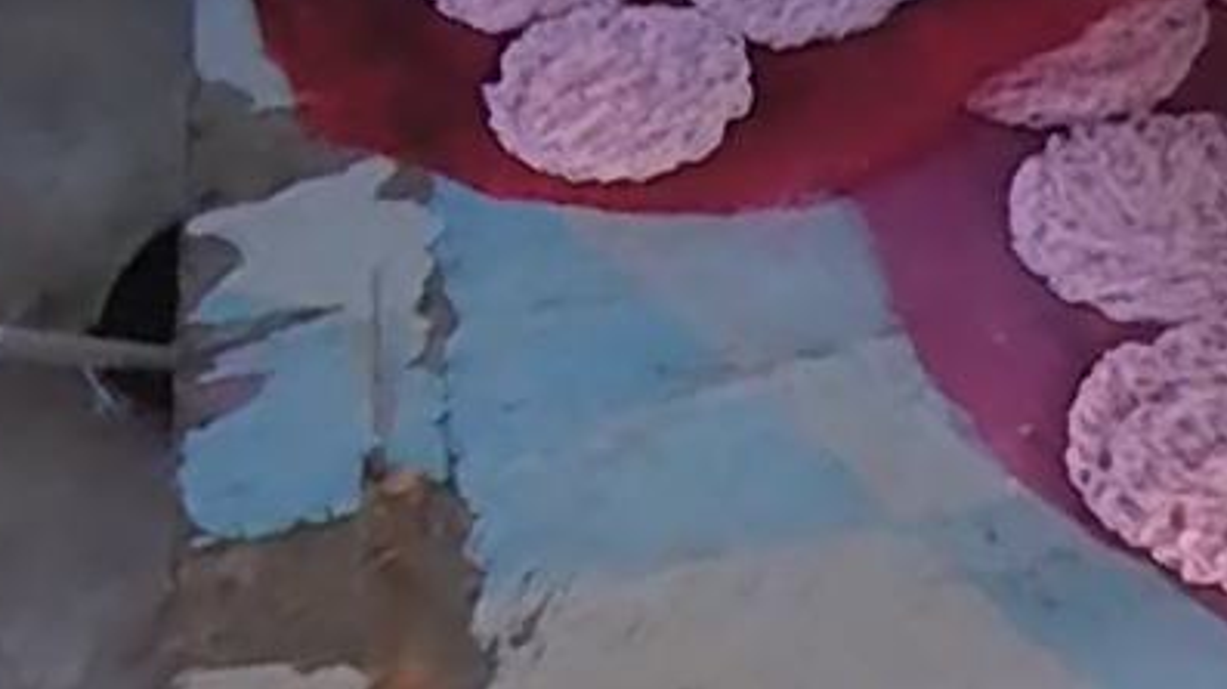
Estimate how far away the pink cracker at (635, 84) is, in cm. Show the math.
Endpoints: (483, 99), (752, 86)
Real span ~ 8.2 cm
Apparent span = sqrt((752 - 483)**2 + (99 - 86)**2) = 269 px
Focal length ~ 1810 px
Distance = focal length * real span / apparent span = 1810 * 8.2 / 269 = 55.2 cm
